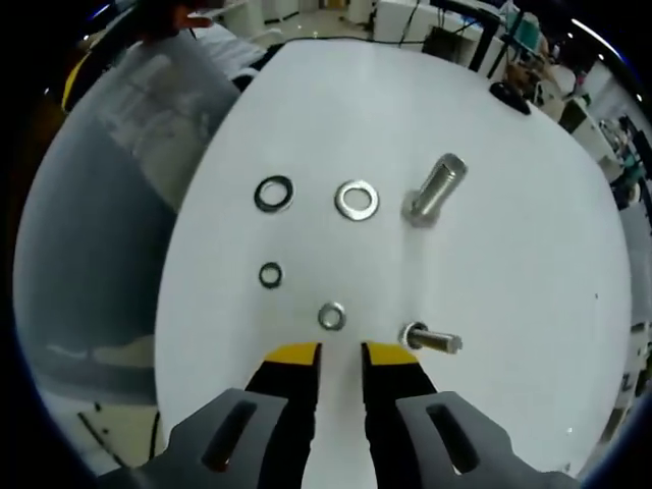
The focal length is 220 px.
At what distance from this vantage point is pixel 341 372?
12.9 centimetres

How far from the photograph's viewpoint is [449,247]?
0.505 feet

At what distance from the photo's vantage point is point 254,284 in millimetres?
146

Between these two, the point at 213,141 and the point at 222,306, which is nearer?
the point at 222,306

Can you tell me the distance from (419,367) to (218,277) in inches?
5.73

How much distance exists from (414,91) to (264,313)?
30.7cm

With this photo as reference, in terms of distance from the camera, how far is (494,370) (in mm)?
123

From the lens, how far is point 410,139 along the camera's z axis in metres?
0.187

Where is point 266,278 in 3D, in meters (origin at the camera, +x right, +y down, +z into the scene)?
(-0.048, 0.022, 0.147)

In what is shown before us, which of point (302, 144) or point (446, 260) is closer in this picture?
point (446, 260)

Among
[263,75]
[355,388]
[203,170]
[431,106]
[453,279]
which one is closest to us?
[355,388]

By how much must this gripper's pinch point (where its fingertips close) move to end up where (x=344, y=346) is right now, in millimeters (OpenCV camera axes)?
(3, 4, 9)

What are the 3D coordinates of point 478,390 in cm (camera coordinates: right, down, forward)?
(12.0, 11.8, 11.9)

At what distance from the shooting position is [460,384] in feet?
0.400

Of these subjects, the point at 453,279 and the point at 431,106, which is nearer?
the point at 453,279

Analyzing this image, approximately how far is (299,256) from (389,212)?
0.251ft

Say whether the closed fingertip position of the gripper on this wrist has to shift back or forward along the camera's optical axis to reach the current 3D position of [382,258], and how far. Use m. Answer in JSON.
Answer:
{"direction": "forward", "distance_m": 0.026}

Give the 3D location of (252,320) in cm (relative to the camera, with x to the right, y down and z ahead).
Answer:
(-5.7, 5.1, 13.9)

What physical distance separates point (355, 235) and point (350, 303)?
0.159 feet

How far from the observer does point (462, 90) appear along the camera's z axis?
0.230m

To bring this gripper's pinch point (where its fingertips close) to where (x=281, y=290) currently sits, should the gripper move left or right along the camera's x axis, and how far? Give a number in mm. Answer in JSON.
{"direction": "left", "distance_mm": 40}

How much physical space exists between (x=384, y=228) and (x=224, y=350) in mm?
151

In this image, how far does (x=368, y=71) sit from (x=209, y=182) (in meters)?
0.260

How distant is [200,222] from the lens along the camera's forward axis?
0.528ft

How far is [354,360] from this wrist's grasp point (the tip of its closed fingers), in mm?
18

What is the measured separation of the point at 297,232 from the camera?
0.157 metres

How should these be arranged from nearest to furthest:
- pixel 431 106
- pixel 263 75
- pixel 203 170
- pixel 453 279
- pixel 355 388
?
pixel 355 388
pixel 453 279
pixel 203 170
pixel 431 106
pixel 263 75
